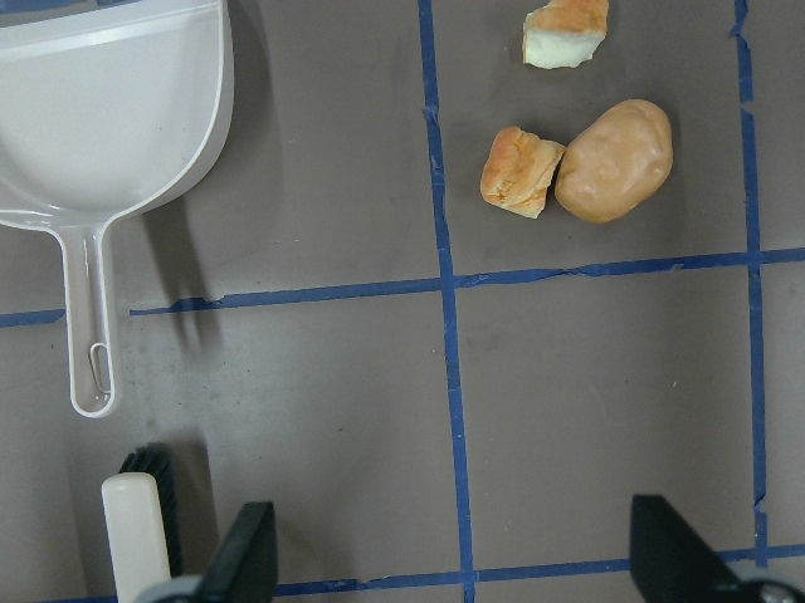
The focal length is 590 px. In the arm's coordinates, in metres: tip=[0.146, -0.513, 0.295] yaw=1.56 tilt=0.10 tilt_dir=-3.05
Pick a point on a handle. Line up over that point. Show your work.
Handle: pixel (88, 292)
Going straight down, the gripper lands at: (426, 369)
Offset right in the picture ≈ -0.222 m
Offset up in the picture ≈ 0.066 m
Picture right, in the arm's axes = (cos(yaw), sin(yaw)) = (cos(1.56), sin(1.56)) = (0.011, 1.000)
Picture up, in the arm's axes = (-sin(yaw), cos(yaw)) = (-1.000, 0.011)
Move = offset right * picture right + offset up * picture up = -0.222 * (0.011, 1.000) + 0.066 * (-1.000, 0.011) = (-0.068, -0.221) m
Goal = tip + move = (0.146, -0.513) + (-0.068, -0.221) = (0.078, -0.734) m
Distance to move = sqrt((-0.068)^2 + (-0.221)^2) = 0.231 m
Already lined up (within 0.02 m)? 0.231 >= 0.02, so no
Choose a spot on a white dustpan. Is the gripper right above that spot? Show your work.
White dustpan: pixel (116, 94)
Going straight down, the gripper lands at: (426, 369)
Offset right in the picture ≈ -0.230 m
Offset up in the picture ≈ 0.217 m
Picture right, in the arm's axes = (cos(yaw), sin(yaw)) = (cos(1.56), sin(1.56)) = (0.011, 1.000)
Picture up, in the arm's axes = (-sin(yaw), cos(yaw)) = (-1.000, 0.011)
Move = offset right * picture right + offset up * picture up = -0.230 * (0.011, 1.000) + 0.217 * (-1.000, 0.011) = (-0.220, -0.228) m
Goal = tip + move = (0.146, -0.513) + (-0.220, -0.228) = (-0.074, -0.741) m
Distance to move = sqrt((-0.220)^2 + (-0.228)^2) = 0.317 m
Lined up (within 0.02 m)? 0.317 >= 0.02, so no
